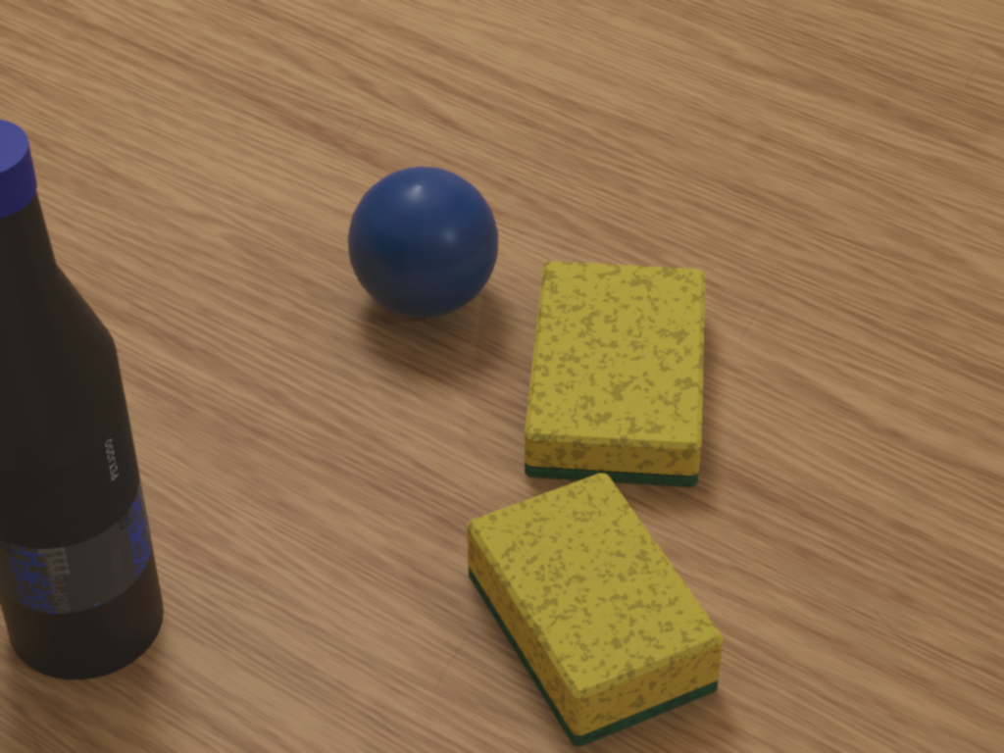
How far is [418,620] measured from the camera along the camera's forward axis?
2.642ft

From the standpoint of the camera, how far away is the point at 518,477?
85.9 centimetres

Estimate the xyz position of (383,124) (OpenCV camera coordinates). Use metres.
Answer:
(-0.059, -0.126, 1.031)

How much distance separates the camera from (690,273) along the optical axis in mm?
912

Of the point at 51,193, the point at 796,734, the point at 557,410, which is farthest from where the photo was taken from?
the point at 51,193

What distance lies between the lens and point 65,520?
724 millimetres

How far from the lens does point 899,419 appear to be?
0.883 meters

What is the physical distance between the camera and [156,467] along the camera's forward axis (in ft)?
2.835

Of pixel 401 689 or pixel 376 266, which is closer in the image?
pixel 401 689

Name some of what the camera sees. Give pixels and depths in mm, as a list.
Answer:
- ball (423, 241): 882 mm

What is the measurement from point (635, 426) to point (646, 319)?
0.212 ft

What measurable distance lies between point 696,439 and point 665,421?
0.63 inches

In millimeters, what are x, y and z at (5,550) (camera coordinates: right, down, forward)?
(-177, 62, 739)

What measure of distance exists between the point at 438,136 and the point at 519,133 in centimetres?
4.0

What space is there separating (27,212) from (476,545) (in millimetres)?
231

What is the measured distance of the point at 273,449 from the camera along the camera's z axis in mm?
871

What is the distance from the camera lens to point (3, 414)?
687 millimetres

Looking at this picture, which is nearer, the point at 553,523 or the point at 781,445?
the point at 553,523
